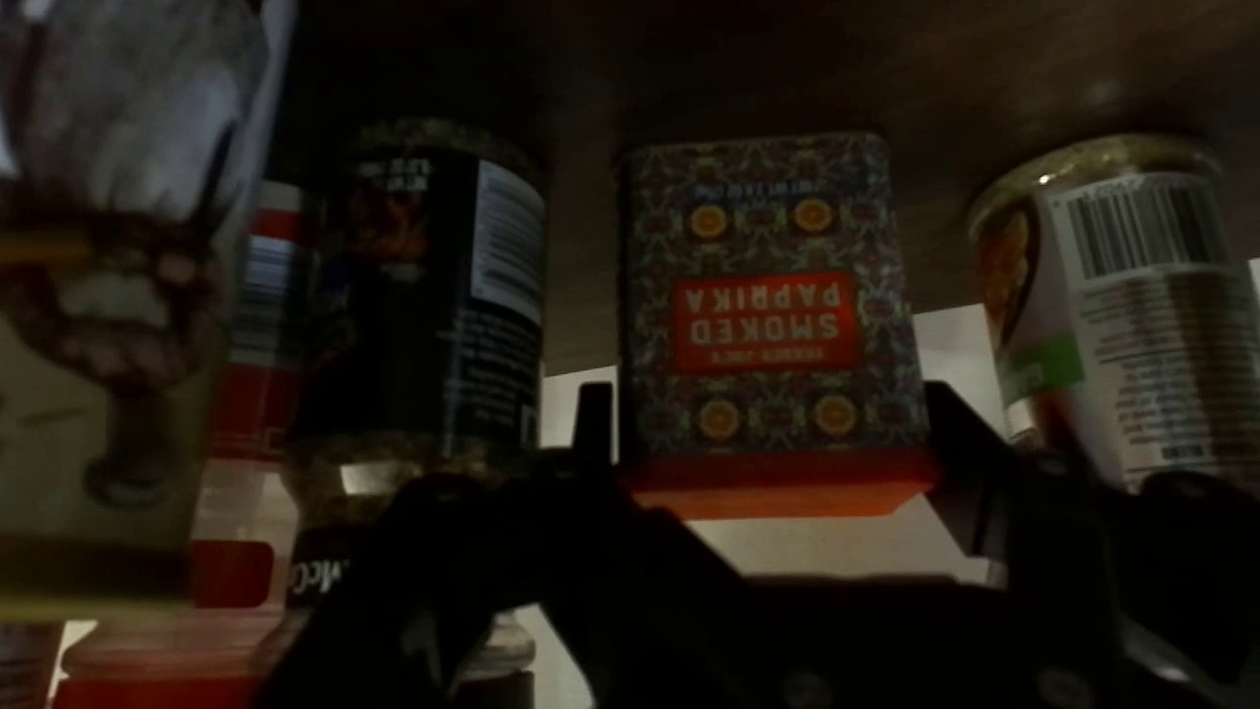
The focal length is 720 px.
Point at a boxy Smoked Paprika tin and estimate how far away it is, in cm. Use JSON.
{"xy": [764, 235], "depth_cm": 15.4}
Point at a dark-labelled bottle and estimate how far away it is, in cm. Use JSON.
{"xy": [417, 316], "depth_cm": 14.0}
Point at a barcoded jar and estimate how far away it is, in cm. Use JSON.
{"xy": [1131, 296], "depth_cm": 15.5}
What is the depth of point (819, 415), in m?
0.140
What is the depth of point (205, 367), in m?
0.091
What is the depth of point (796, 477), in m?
0.136
